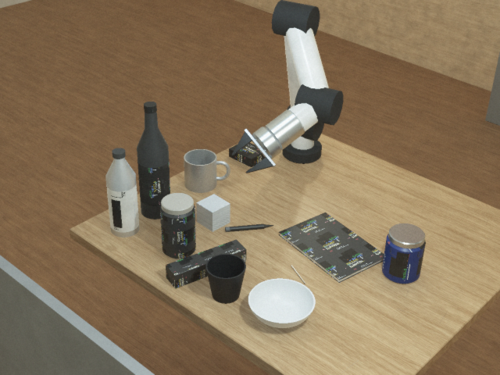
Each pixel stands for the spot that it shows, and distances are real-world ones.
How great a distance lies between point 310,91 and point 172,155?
1.624m

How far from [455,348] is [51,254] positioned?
1.432 m

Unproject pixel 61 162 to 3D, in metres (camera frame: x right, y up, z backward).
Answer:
(-0.817, 0.107, -3.279)

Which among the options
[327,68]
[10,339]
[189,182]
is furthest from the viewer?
[327,68]

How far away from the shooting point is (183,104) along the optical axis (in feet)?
12.399

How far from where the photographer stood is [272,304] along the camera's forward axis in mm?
1630

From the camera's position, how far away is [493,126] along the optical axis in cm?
364.9

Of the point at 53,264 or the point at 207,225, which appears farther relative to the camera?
the point at 53,264

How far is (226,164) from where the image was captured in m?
1.996

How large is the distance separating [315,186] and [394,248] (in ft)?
1.408

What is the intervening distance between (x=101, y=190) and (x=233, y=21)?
2.043 metres

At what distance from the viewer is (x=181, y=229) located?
1.713 m

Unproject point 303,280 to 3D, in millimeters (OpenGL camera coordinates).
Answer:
(121, -209, -1707)

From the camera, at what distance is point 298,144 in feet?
6.989

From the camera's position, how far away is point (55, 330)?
1.299 metres

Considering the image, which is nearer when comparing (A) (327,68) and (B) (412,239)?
(B) (412,239)

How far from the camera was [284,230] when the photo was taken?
1.850 m
